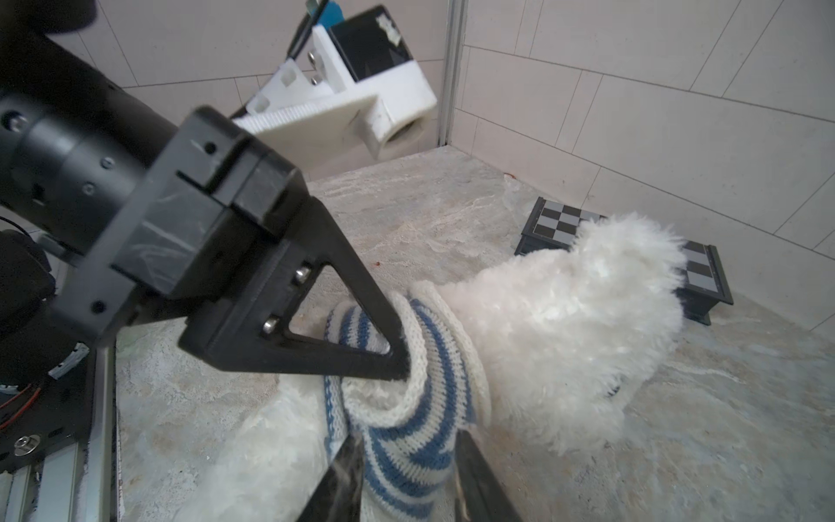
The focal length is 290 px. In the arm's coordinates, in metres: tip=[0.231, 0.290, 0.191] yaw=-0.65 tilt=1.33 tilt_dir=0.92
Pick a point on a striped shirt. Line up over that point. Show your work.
Striped shirt: at (420, 407)
Spot straight below the gripper: (396, 495)
Error right in the picture ≈ 0.010 m
Error up in the picture ≈ 0.024 m
Picture right, in the arm's axes = (cos(yaw), sin(yaw)) = (cos(-0.65), sin(-0.65)) = (0.796, -0.605)
Picture up, in the arm's axes = (-sin(yaw), cos(yaw)) = (0.605, 0.796)
Move = error right × picture right + error up × picture up = 0.010 × (0.796, -0.605) + 0.024 × (0.605, 0.796) = (0.022, 0.013) m
Target = tip + move = (0.231, 0.290) + (0.022, 0.013) = (0.253, 0.303) m
Distance to move = √(0.022² + 0.013²) = 0.026 m
Already lined up (within 0.02 m)? 0.026 ≥ 0.02, so no
